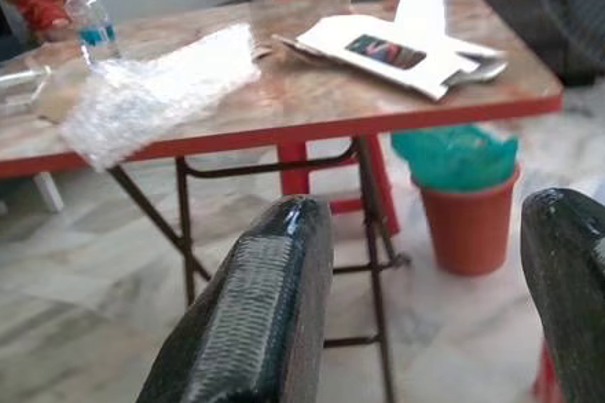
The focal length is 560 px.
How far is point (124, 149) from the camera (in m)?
0.53
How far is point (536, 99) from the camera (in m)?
0.50
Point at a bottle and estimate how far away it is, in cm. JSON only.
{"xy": [84, 7], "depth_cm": 80.4}
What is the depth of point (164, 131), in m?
0.55
